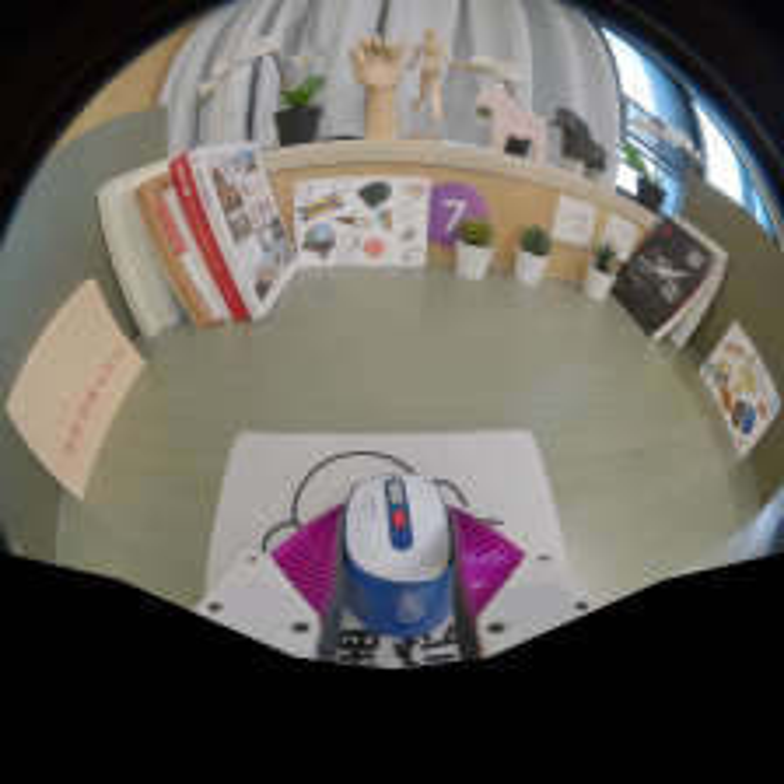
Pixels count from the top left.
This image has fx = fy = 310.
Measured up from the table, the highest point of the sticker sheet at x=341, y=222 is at 13.6 cm.
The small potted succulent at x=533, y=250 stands 9.1 cm high.
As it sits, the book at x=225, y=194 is 21.6 cm tall.
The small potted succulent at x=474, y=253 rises 8.9 cm from the table.
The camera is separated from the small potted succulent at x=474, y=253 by 41.1 cm.
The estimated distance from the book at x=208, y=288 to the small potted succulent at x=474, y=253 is 37.1 cm.
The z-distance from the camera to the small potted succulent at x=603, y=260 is 40.8 cm.
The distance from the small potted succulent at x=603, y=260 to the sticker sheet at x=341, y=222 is 45.6 cm.
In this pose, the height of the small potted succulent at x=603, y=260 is 10.0 cm.
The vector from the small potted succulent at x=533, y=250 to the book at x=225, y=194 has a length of 44.9 cm.
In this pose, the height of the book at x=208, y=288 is 18.7 cm.
